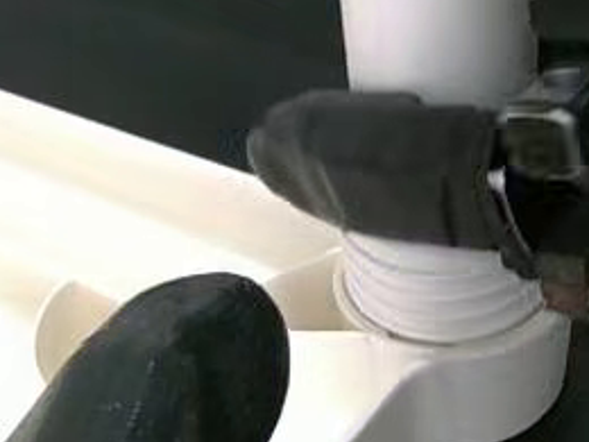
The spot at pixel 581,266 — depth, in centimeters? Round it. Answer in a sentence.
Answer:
The spot at pixel 581,266 appears at a camera distance of 14 centimeters.
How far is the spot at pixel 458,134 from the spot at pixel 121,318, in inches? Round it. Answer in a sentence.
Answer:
The straight-line distance between the spot at pixel 458,134 and the spot at pixel 121,318 is 3 inches.
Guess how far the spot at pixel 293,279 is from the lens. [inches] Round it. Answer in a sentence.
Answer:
From the viewpoint of this photo, the spot at pixel 293,279 is 9 inches away.
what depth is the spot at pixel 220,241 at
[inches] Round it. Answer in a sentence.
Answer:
The range from the camera to the spot at pixel 220,241 is 10 inches.
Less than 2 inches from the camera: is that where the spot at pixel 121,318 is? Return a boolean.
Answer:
false
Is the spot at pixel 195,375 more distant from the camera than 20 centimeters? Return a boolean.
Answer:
false
